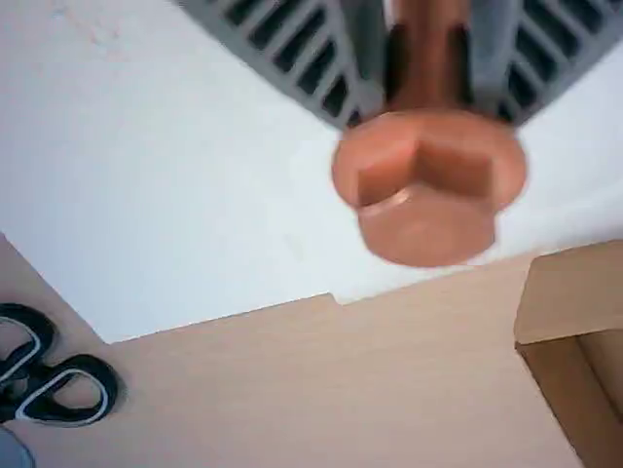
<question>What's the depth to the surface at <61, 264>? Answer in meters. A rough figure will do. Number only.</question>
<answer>0.25</answer>
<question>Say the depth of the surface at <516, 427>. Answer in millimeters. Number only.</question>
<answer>283</answer>
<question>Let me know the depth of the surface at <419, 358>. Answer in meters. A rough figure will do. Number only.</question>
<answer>0.28</answer>
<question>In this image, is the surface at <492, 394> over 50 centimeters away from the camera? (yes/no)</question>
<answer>no</answer>
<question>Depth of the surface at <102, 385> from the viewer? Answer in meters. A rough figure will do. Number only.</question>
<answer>0.22</answer>
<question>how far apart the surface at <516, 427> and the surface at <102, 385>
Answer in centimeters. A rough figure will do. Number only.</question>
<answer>25</answer>
